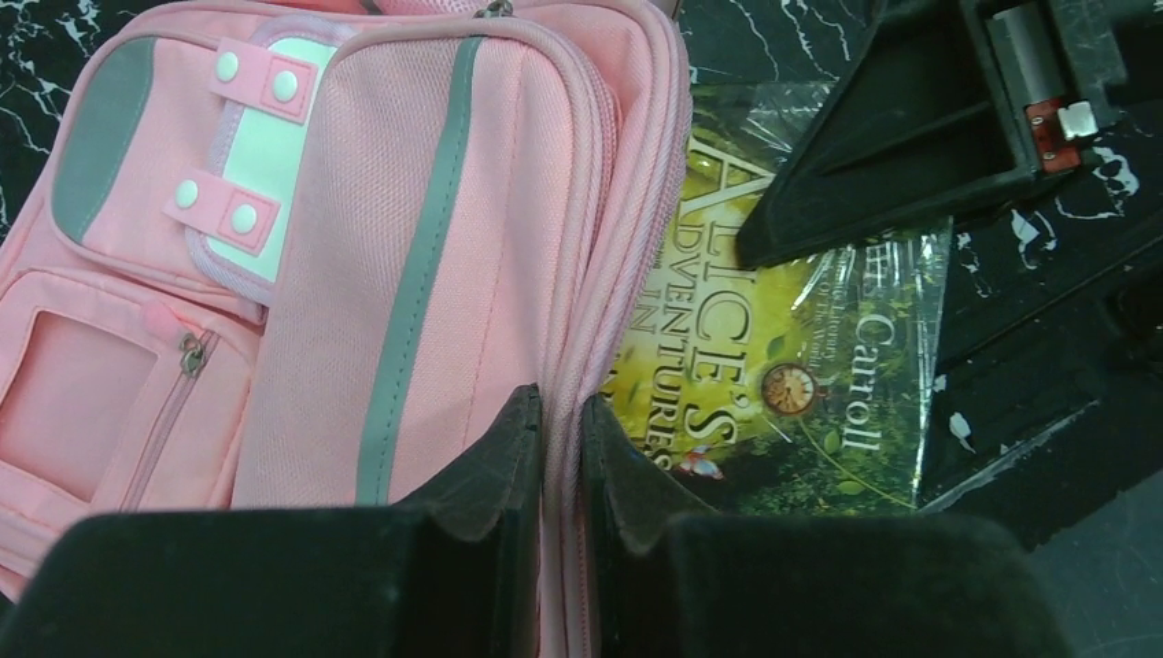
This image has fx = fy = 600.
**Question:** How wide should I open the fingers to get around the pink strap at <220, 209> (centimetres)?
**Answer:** 2.4 centimetres or so.

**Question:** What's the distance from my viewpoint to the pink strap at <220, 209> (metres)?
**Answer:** Depth: 0.249 metres.

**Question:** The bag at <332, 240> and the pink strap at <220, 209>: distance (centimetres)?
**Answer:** ~10.6 centimetres

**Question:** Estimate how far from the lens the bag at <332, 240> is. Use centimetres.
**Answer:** Roughly 18.0 centimetres from the viewpoint.

